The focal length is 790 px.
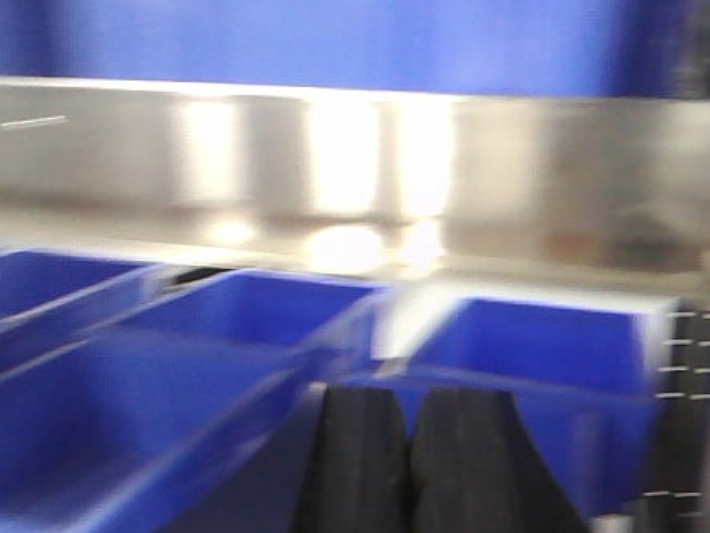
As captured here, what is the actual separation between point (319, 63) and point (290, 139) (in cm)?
5.4

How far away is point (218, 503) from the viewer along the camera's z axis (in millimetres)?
85

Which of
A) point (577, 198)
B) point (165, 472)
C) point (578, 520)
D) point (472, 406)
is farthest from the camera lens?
point (165, 472)

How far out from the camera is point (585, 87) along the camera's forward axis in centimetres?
46.2

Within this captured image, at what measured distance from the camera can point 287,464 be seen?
94mm

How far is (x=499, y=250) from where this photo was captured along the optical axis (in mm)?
448

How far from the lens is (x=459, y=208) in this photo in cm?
45.7

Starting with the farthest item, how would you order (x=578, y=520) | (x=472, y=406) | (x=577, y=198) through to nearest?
1. (x=577, y=198)
2. (x=472, y=406)
3. (x=578, y=520)

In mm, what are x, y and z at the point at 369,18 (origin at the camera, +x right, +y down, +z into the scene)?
(9, -149, 483)

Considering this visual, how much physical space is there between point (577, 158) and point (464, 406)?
34.8 cm

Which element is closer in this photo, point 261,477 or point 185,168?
point 261,477

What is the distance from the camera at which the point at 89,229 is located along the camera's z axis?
1.730 feet

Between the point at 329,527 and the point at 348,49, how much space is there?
437 millimetres

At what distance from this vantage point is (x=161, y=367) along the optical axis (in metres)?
1.009

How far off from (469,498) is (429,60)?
1.354 ft

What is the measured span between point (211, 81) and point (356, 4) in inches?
4.20

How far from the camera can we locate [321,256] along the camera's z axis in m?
0.483

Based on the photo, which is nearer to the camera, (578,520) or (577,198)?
(578,520)

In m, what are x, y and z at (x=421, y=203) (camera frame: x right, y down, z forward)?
(0.039, -0.037, 0.465)

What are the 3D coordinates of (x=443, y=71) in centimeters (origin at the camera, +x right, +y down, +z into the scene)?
(5.3, -11.6, 47.2)

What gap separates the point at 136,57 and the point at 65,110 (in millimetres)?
57

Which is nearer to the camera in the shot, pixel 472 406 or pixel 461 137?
pixel 472 406

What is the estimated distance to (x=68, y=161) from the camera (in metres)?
0.525
